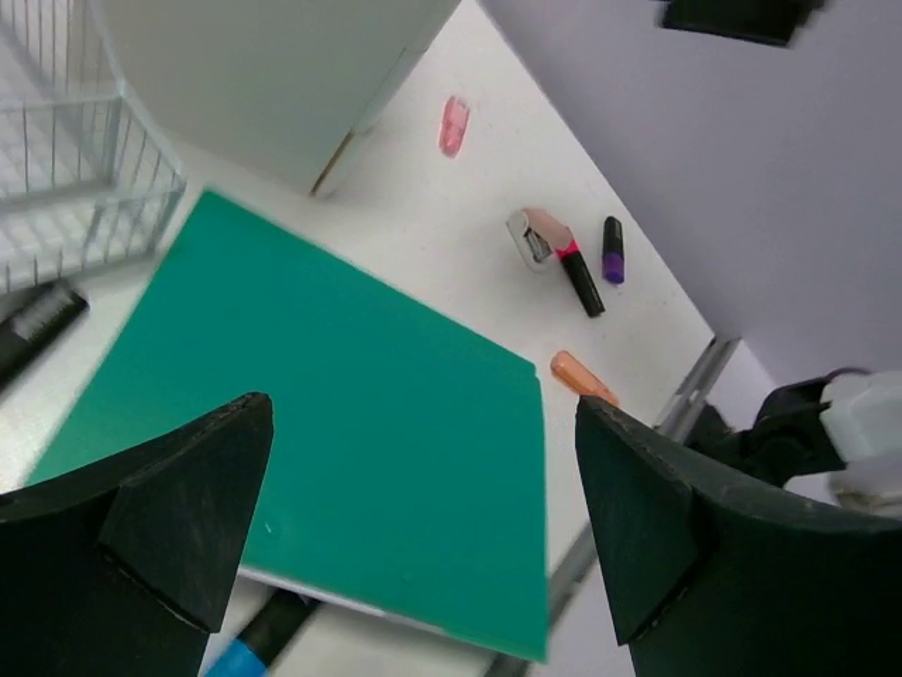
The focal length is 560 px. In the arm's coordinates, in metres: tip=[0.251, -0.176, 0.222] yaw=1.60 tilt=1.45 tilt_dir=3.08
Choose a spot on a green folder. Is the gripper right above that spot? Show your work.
Green folder: pixel (402, 504)
Spot straight below the gripper: (209, 529)
Gap right in the picture ~ 0.114 m
Gap up in the picture ~ 0.031 m
Picture right, in the arm's axes = (cos(yaw), sin(yaw)) = (cos(1.60), sin(1.60)) = (-0.029, 1.000)
Picture up, in the arm's axes = (-sin(yaw), cos(yaw)) = (-1.000, -0.029)
Move = gap right * picture right + gap up * picture up = 0.114 * (-0.029, 1.000) + 0.031 * (-1.000, -0.029) = (-0.034, 0.113) m
Target = tip + move = (0.251, -0.176) + (-0.034, 0.113) = (0.217, -0.063) m
Distance to move = sqrt((-0.034)**2 + 0.113**2) = 0.118 m
Lined up (within 0.02 m)? 0.118 >= 0.02, so no
